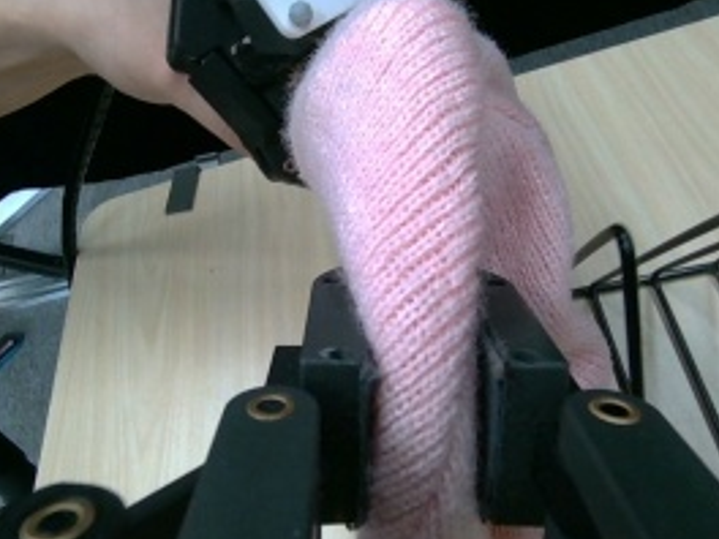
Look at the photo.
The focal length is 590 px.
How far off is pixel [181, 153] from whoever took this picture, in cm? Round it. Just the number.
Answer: 123
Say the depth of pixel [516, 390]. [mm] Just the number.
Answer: 76
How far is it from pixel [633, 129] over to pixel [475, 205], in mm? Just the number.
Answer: 343
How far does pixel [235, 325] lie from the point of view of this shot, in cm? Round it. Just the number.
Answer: 36
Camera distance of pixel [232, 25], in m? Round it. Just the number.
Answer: 0.20
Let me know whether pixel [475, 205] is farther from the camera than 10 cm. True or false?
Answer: False.
